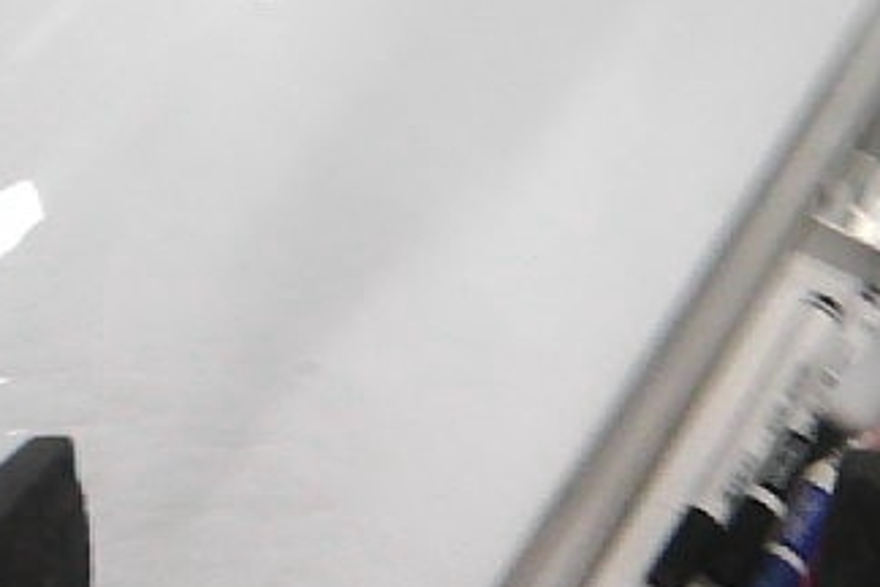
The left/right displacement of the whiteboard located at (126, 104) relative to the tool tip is 7 centimeters to the left.
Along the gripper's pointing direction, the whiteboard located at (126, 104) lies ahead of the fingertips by 17 centimeters.
